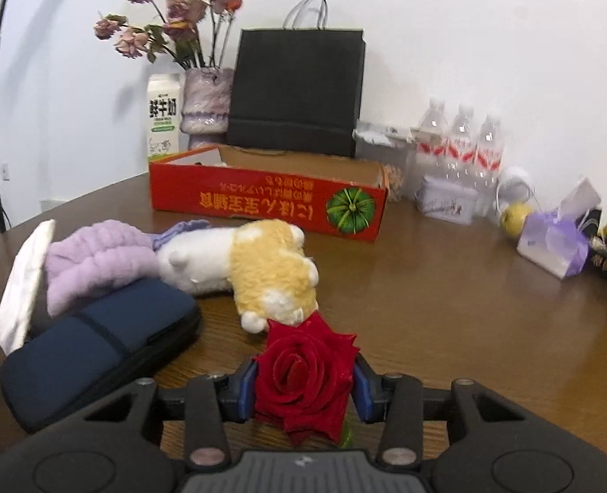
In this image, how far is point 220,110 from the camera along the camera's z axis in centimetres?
61.9

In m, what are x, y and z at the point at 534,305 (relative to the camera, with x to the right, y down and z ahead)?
(0.256, 0.058, 0.293)

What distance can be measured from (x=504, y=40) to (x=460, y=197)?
0.390 meters

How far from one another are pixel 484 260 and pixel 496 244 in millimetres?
96

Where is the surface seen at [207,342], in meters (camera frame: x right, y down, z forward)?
(-0.064, 0.062, 0.203)

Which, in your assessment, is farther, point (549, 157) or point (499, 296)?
point (549, 157)

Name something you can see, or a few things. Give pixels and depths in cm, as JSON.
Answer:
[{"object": "dark navy pouch", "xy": [98, 345], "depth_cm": 14.6}, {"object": "plush toy", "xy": [256, 266], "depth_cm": 21.1}, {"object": "rose", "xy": [306, 378], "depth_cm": 11.3}, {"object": "lilac fluffy cloth", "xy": [93, 261], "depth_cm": 18.9}, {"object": "cardboard box", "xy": [267, 202], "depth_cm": 40.3}]

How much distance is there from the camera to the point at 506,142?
0.577 m

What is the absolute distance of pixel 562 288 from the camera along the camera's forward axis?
345mm

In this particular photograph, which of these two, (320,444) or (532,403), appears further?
(532,403)

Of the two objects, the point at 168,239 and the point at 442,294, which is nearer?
the point at 168,239

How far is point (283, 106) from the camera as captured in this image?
1.909 ft

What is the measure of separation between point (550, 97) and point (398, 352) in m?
0.684

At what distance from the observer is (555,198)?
0.574 metres

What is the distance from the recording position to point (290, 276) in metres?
0.203

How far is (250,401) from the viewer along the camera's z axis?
0.098 m

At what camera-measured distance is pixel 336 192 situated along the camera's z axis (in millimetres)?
380

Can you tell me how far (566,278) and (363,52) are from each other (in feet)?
1.659
